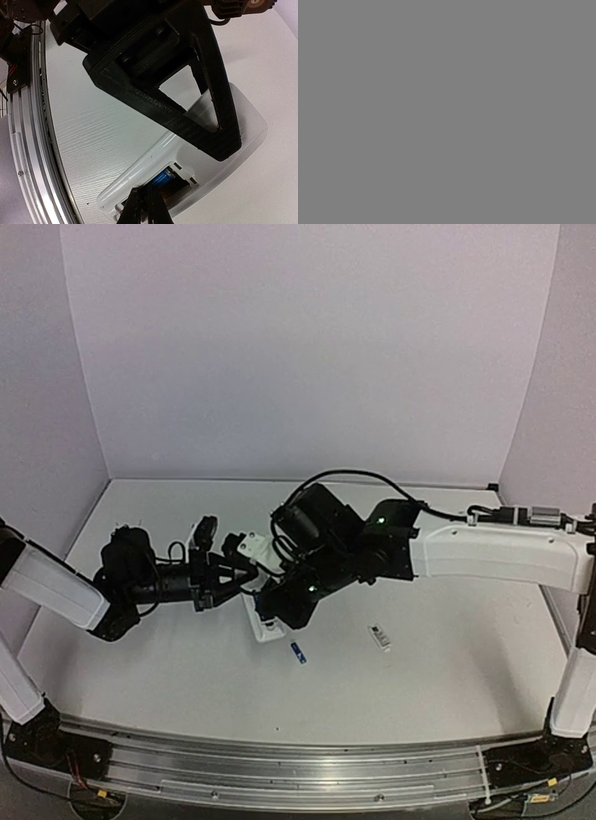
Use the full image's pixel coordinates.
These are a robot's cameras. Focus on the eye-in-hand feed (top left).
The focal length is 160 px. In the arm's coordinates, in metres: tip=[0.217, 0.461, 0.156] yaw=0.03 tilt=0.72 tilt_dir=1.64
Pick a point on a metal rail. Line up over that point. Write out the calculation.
Metal rail: pixel (28, 140)
Spot straight below the gripper: (144, 194)
Gap right in the picture ≈ -0.238 m
Gap up in the picture ≈ 0.042 m
Picture right, in the arm's axes = (cos(yaw), sin(yaw)) = (cos(0.03), sin(0.03)) = (1.000, 0.030)
Picture up, in the arm's axes = (-sin(yaw), cos(yaw)) = (-0.030, 1.000)
Move = gap right * picture right + gap up * picture up = -0.238 * (1.000, 0.030) + 0.042 * (-0.030, 1.000) = (-0.239, 0.035) m
New position = tip + move = (0.217, 0.461) + (-0.239, 0.035) = (-0.022, 0.496) m
Distance to move = sqrt((-0.239)^2 + 0.035^2) = 0.242 m
Lined up before the move (within 0.02 m)? 0.242 >= 0.02, so no
